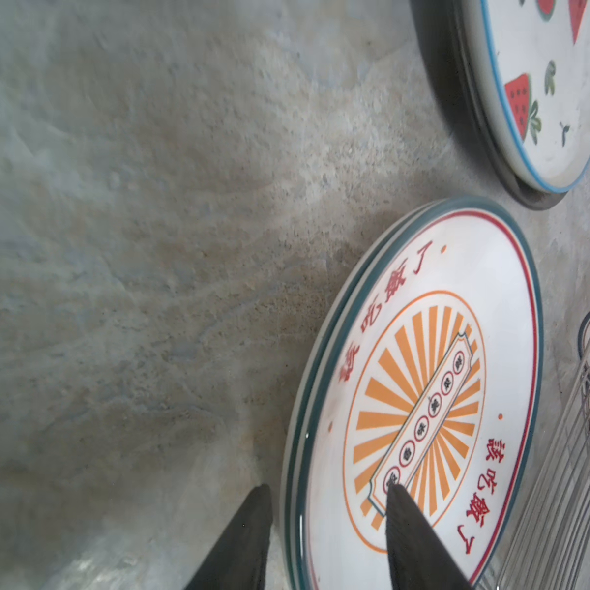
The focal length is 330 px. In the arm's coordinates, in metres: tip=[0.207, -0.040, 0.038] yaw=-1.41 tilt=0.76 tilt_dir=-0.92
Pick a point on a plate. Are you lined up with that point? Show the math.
Plate: pixel (539, 45)
Where the gripper would land if lowered vertically: (311, 492)
Gap right in the image: about 0.172 m
Gap up in the image: about 0.181 m
Image right, in the arm's axes = (cos(yaw), sin(yaw)) = (cos(-1.41), sin(-1.41)) = (0.160, -0.987)
Image up, in the arm's axes = (-sin(yaw), cos(yaw)) = (0.987, 0.160)
Move = gap right * image right + gap up * image up = 0.172 * (0.160, -0.987) + 0.181 * (0.987, 0.160) = (0.206, -0.141) m
Goal = tip + move = (0.207, -0.040) + (0.206, -0.141) = (0.413, -0.181) m
Distance to move = sqrt(0.206^2 + (-0.141)^2) = 0.250 m
Lined up (within 0.02 m)? 0.250 >= 0.02, so no
